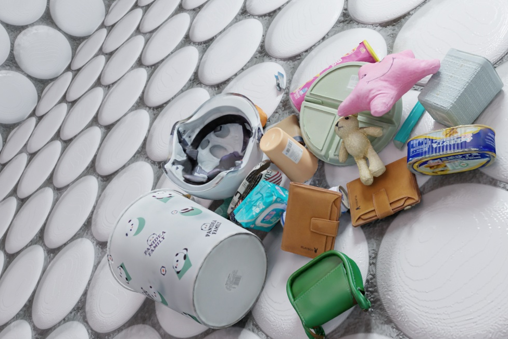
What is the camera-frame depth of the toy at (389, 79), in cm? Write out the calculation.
Edge pixels: (338, 115), (413, 53)
Real size across the view: about 18.3 cm
Size in pixels = sqrt((413 - 338)^2 + (115 - 53)^2) = 97 px
Focal length: about 480 px
Distance from the camera = focal length * real size / size in pixels = 480 * 18.3 / 97 = 90.6 cm
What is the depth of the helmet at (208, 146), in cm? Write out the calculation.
Edge pixels: (215, 95), (215, 200)
Real size across the view: about 24.3 cm
Size in pixels = 200 - 95 = 105 px
Distance from the camera = focal length * real size / size in pixels = 480 * 24.3 / 105 = 111.1 cm
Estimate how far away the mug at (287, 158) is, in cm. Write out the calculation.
Edge pixels: (266, 132), (311, 177)
Real size across the view: about 13.5 cm
Size in pixels = sqrt((311 - 266)^2 + (177 - 132)^2) = 64 px
Distance from the camera = focal length * real size / size in pixels = 480 * 13.5 / 64 = 101.2 cm
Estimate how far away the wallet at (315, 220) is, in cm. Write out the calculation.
Edge pixels: (317, 186), (306, 257)
Real size across the view: about 13.1 cm
Size in pixels = sqrt((317 - 306)^2 + (257 - 186)^2) = 72 px
Distance from the camera = focal length * real size / size in pixels = 480 * 13.1 / 72 = 87.3 cm
